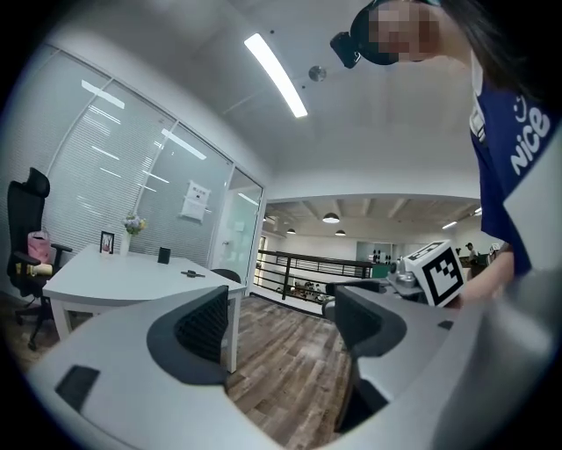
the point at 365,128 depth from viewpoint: 2.15 m
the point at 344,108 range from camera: 1.81 m
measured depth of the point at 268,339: 1.20 m
